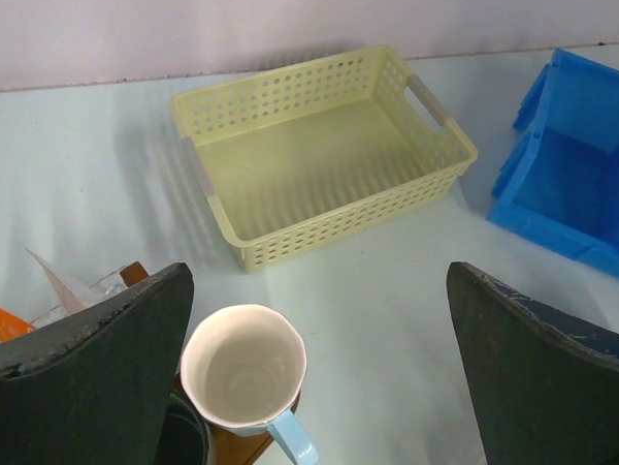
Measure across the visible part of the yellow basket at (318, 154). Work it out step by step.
Real size ≈ 21.9 cm
Edges: (297, 64), (361, 229)
Size in pixels = √((361 − 297)² + (229 − 64)²) = 177 px
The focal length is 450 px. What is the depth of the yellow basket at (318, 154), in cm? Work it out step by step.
Depth = focal length × real size ÷ size in pixels = 450 × 21.9 ÷ 177 = 55.7 cm
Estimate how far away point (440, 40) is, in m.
0.71
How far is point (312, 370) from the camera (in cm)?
43.5
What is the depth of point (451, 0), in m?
0.65
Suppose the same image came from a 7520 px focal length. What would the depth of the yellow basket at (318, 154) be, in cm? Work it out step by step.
Depth = focal length × real size ÷ size in pixels = 7520 × 21.9 ÷ 177 = 930.4 cm
